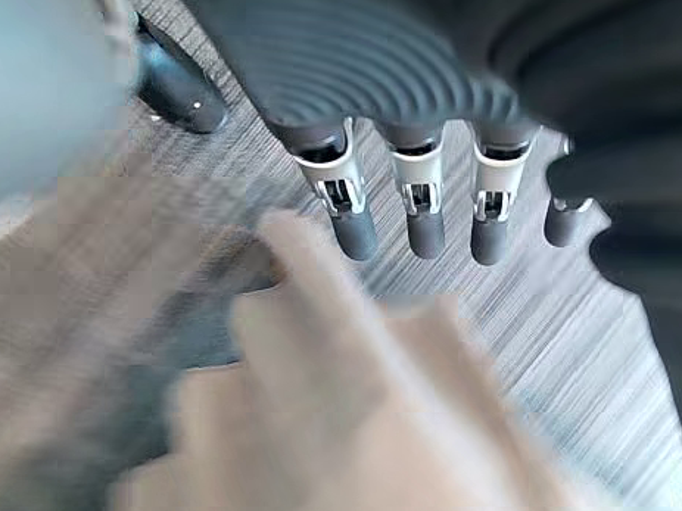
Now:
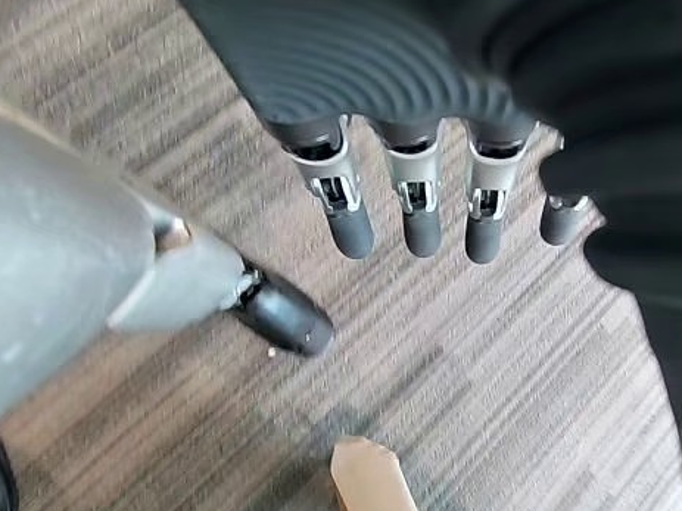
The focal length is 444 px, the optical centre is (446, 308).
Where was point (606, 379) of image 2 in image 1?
hidden
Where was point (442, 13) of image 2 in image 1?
on the gripper
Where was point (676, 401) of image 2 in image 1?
on the gripper
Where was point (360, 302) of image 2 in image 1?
hidden
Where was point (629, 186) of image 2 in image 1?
on the gripper
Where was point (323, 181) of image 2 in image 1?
on the gripper
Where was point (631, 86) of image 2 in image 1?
on the gripper
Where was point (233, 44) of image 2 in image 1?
on the gripper
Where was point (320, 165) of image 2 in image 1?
on the gripper
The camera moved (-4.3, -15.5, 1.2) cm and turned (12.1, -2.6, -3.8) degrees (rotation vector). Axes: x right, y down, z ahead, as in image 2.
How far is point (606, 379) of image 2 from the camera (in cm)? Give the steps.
In image 1: hidden, so can't triangulate
Estimated depth ≈ 69.9 cm
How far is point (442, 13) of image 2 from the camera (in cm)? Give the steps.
In image 1: it moves with the camera, so can't triangulate
Estimated depth ≈ 5.9 cm
